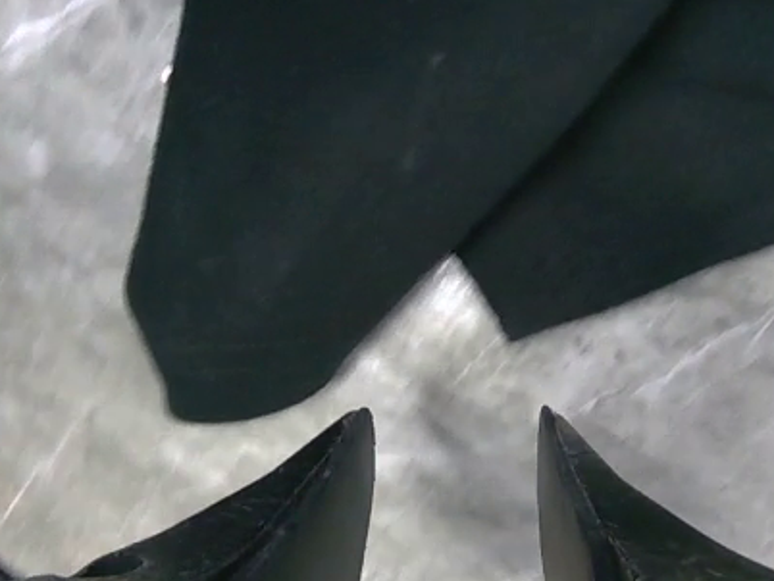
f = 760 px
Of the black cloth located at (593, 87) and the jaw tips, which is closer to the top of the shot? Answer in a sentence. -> The black cloth located at (593, 87) is closer to the top edge than the jaw tips.
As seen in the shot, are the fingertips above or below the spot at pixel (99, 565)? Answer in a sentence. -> The fingertips appear above the spot at pixel (99, 565) in the shot.
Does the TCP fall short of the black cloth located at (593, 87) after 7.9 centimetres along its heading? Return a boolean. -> false
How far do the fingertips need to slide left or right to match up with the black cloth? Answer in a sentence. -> The lateral shift required before the jaws line up with the black cloth is 2.7 centimetres right.
